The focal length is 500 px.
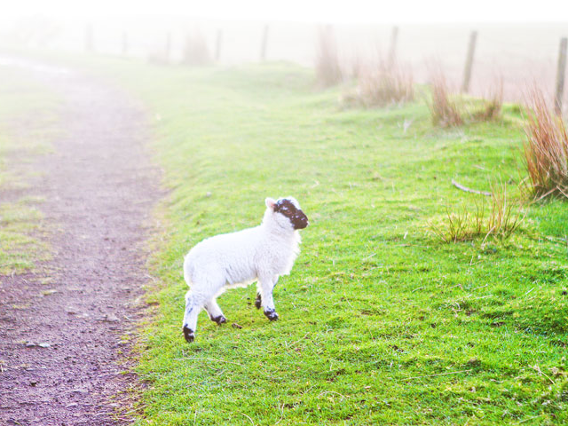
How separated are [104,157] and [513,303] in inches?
479

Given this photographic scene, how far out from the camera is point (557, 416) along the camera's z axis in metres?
3.70

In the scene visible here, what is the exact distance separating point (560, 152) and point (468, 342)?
14.3ft

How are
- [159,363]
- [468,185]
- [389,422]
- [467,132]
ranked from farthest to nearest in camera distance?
[467,132]
[468,185]
[159,363]
[389,422]

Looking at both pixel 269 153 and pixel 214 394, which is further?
pixel 269 153

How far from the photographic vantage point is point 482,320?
16.7 ft

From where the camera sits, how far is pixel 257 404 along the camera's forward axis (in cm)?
436

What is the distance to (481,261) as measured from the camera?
250 inches

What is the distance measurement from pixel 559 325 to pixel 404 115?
10.9 meters

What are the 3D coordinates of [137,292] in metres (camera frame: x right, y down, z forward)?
(-2.07, 1.12, 7.03)

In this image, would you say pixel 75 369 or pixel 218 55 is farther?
pixel 218 55

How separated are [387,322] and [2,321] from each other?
15.1 ft

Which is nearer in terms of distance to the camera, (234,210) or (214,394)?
(214,394)

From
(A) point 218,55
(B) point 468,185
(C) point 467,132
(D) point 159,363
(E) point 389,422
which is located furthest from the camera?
(A) point 218,55

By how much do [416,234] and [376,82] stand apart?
10.7 meters

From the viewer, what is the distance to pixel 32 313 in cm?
633

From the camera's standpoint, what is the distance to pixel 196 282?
5107mm

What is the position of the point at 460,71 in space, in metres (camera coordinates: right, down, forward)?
(11.20, -9.01, 32.34)

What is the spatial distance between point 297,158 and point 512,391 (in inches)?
359

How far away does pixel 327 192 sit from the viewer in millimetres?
10003

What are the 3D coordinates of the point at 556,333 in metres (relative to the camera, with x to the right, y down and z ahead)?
(2.55, 1.12, 4.77)

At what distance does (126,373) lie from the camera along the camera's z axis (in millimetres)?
5142

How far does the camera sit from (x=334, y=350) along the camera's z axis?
16.1 ft
